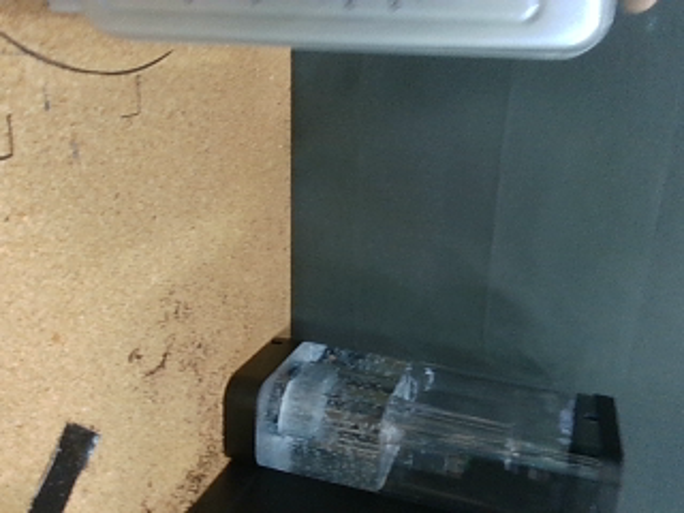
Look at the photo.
How far off is the surface at (646, 484) from the surface at (311, 494)?
A) 61.2 cm B) 30.6 cm

B

Please tell me the depth of the surface at (208, 298) as seen from the camera.
A) 49.6 cm B) 25.6 cm

A

I want to know how far the surface at (353, 300) is from the camera.
A) 16.0 cm B) 63.8 cm C) 40.2 cm D) 25.4 cm

B

depth from camera for the surface at (646, 484)
A) 113.6 cm B) 59.2 cm

B

What's the length of the vector from the surface at (353, 300) to the surface at (208, 298)?
A) 18.0 cm B) 8.6 cm

A

Does the surface at (249, 283) lie farther from the camera than the surface at (35, 184)?
A) No B) Yes

B

Give the depth of the surface at (311, 494) relative to the camera.
A) 32.0 cm B) 84.5 cm C) 52.0 cm D) 19.7 cm

C

